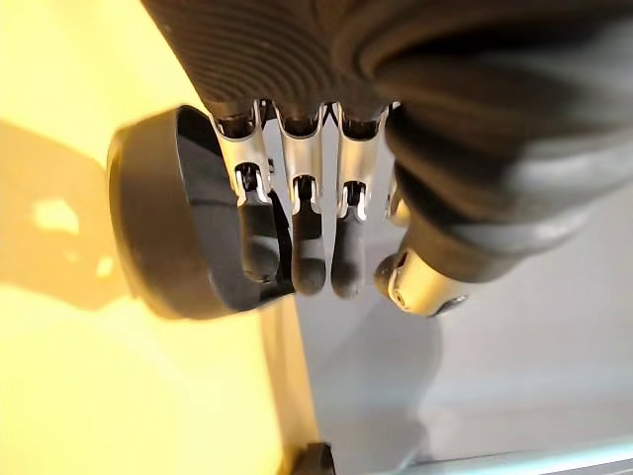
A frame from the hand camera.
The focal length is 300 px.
**Question:** How far do you reckon point column 45, row 452 is from point column 60, row 198? [mm]
**Answer:** 86 millimetres.

**Question:** How far do you reckon point column 379, row 390 is from point column 261, row 185? [mm]
**Answer:** 720 millimetres.

**Question:** How far do you reckon point column 499, row 428 is from point column 229, row 150? [mm]
**Answer:** 870 millimetres.

**Question:** Would point column 379, row 390 be farther from the viewpoint than point column 229, row 150? Reply YES or NO.
**Answer:** YES.

**Question:** distance camera point column 45, row 452
[mm]
**Answer:** 90 millimetres.

**Question:** Depth estimate for point column 60, row 198, please. [mm]
**Answer:** 113 millimetres.

**Question:** Depth of point column 21, row 322 from the viewer? [mm]
**Answer:** 91 millimetres.

